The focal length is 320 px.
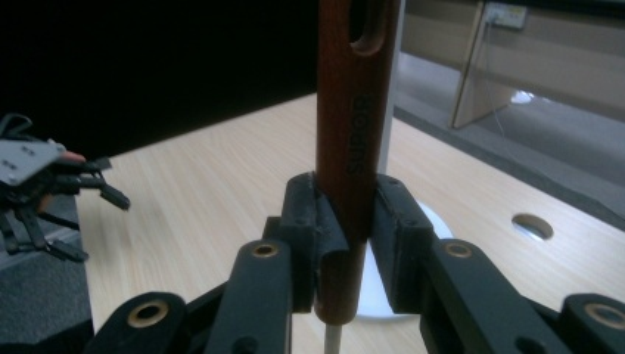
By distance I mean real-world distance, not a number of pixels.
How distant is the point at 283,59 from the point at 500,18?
3.553 ft

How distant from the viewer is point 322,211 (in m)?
0.090

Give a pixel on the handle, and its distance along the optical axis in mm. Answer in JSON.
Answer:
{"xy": [353, 139], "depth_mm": 84}

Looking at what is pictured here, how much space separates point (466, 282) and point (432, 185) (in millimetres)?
471

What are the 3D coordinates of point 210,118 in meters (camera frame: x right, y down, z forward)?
(-0.366, -0.214, 1.158)

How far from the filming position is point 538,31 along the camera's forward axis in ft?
4.672

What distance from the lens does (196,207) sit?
481mm

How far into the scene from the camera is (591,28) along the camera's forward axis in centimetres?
128.9

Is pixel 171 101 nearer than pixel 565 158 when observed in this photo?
Yes

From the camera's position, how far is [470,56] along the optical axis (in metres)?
1.678

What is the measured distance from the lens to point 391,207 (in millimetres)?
83

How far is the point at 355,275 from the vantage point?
113 mm

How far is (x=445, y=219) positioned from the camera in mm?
447

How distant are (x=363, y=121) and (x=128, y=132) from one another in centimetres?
107.3

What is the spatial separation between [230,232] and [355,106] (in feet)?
1.286

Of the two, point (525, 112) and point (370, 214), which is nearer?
point (370, 214)

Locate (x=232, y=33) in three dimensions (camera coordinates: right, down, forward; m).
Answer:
(-0.266, -0.487, 1.073)

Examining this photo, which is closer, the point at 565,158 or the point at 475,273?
the point at 475,273
